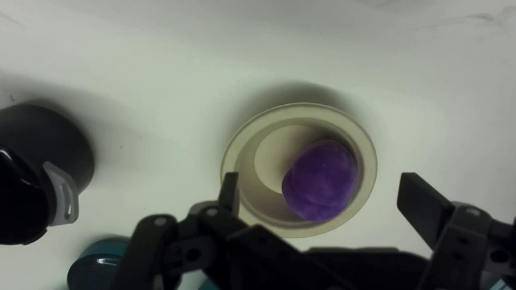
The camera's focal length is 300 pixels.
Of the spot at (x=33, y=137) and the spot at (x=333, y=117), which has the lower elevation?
the spot at (x=333, y=117)
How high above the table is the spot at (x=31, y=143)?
6.5 cm
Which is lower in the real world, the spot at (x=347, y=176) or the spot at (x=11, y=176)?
the spot at (x=347, y=176)
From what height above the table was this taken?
29.4 cm
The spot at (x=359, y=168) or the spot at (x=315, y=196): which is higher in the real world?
the spot at (x=315, y=196)
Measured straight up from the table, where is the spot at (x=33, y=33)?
0.0 cm
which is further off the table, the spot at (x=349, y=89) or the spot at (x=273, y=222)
the spot at (x=273, y=222)
